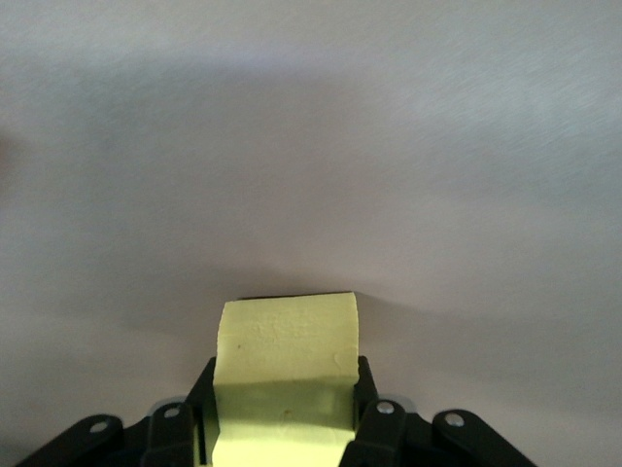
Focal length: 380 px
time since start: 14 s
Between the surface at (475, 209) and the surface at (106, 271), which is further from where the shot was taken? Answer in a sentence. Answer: That's the surface at (106, 271).
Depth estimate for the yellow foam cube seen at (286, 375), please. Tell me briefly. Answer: Around 5.6 inches.
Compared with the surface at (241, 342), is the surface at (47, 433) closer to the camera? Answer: no
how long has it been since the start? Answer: 14 seconds
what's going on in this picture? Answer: a black gripper is holding a yellow, foam-looking block in front of a plain greyish surface.
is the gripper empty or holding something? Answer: it's holding a yellow block between its fingers.
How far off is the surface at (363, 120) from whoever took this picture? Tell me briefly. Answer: About 6.1 inches.
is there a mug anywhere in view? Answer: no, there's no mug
